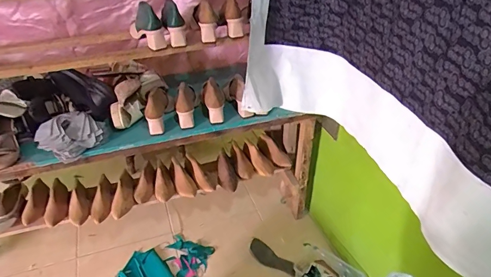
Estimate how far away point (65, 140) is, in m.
1.170
